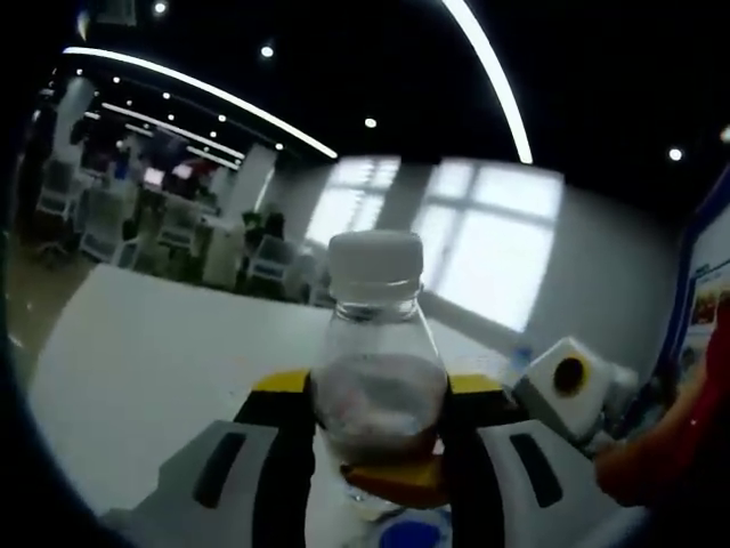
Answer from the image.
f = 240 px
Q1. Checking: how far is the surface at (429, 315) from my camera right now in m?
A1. 2.78 meters

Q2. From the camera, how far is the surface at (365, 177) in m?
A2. 3.95 meters

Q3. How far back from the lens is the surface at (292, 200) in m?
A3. 5.39 meters

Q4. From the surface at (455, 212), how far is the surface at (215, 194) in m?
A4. 4.94 meters

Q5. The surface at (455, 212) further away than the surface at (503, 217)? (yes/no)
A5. yes

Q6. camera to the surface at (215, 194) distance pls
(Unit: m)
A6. 4.39 meters

